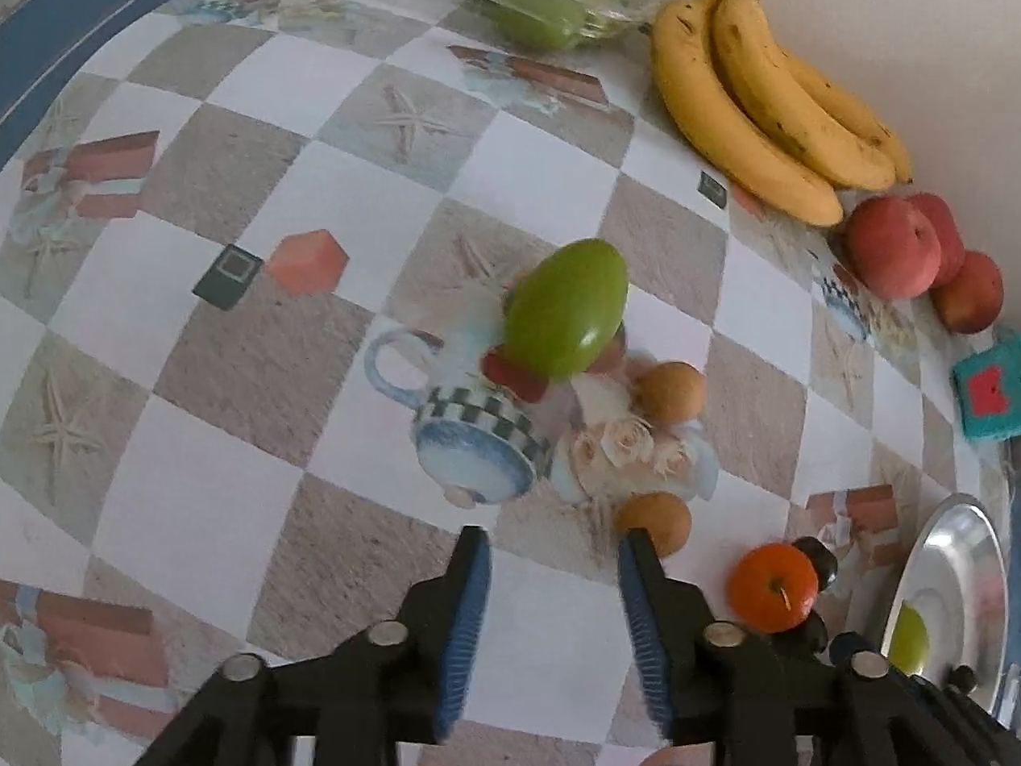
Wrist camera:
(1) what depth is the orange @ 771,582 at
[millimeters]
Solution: I'd estimate 169 millimeters.
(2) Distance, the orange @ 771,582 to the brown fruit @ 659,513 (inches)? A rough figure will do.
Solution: Roughly 2 inches.
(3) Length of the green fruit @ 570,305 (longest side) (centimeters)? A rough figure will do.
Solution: My estimate is 5 centimeters.
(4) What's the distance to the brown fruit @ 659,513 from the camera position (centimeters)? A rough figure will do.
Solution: That's 16 centimeters.
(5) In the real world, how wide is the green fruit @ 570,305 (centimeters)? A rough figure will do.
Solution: Close to 4 centimeters.
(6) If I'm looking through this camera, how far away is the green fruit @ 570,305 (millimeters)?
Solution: The camera is 160 millimeters from the green fruit @ 570,305.
